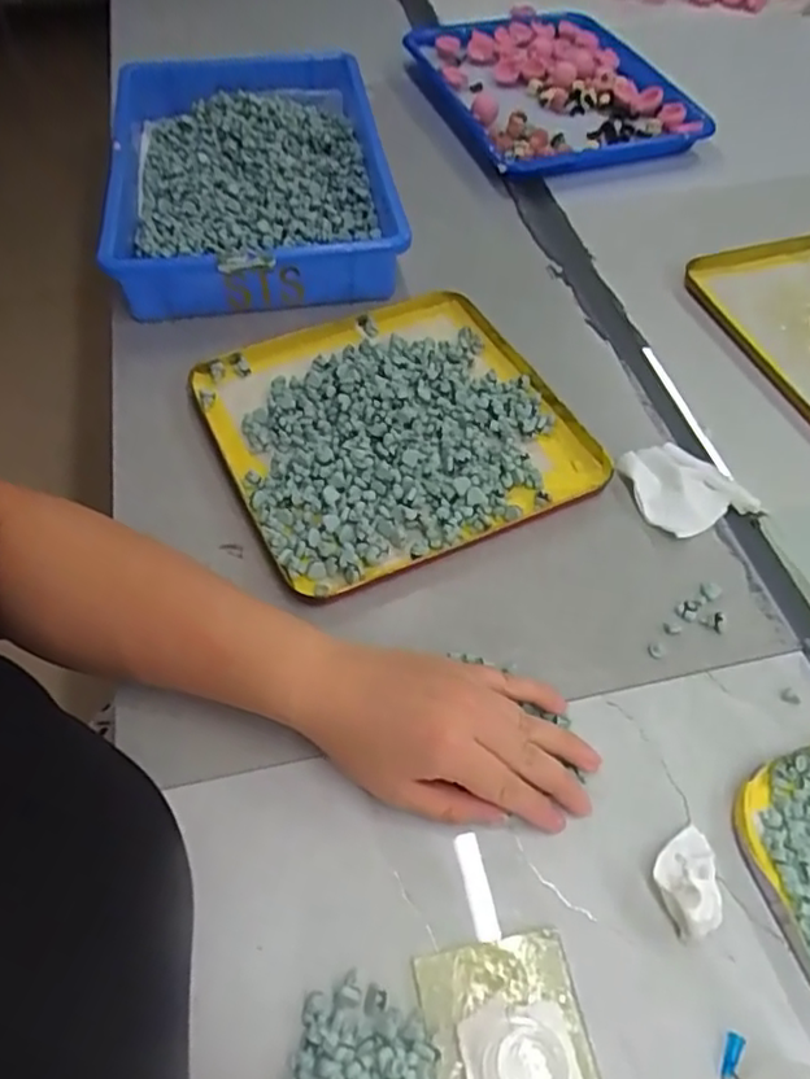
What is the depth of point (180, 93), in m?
0.701
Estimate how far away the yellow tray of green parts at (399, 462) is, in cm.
56.2
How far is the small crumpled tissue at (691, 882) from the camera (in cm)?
36.3
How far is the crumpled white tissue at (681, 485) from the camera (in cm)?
53.2
